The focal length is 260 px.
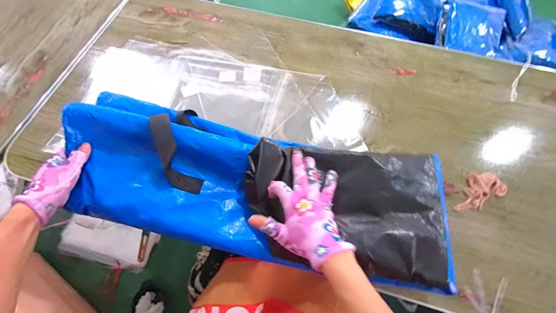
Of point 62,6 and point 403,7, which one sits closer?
point 62,6

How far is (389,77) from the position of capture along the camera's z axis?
62.2cm

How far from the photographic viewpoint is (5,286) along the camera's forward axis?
333 mm

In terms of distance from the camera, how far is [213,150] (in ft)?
1.539

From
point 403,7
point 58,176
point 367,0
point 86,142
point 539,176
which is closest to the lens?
point 58,176

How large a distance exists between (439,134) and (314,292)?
0.420 metres

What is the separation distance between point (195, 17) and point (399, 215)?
702mm

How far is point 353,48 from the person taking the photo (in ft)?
2.158

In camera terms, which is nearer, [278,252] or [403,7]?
[278,252]

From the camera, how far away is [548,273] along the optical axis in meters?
0.437

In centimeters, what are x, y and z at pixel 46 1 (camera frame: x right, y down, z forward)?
(-66.8, -44.7, 73.9)

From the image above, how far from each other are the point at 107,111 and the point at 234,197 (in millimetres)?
261

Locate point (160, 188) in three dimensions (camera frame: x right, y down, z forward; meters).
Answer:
(-0.203, 0.056, 0.441)

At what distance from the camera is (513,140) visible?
0.546 m

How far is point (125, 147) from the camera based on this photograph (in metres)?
0.447

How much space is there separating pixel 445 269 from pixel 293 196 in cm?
23.6

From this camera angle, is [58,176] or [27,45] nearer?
[58,176]

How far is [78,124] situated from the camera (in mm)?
428

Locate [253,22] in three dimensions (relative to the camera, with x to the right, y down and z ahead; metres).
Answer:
(-0.068, -0.364, 0.698)

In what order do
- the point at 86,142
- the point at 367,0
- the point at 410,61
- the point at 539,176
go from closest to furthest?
the point at 86,142 < the point at 539,176 < the point at 410,61 < the point at 367,0

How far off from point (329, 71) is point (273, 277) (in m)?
0.481

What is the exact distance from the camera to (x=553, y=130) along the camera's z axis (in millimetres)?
562

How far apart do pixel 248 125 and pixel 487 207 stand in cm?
49.5
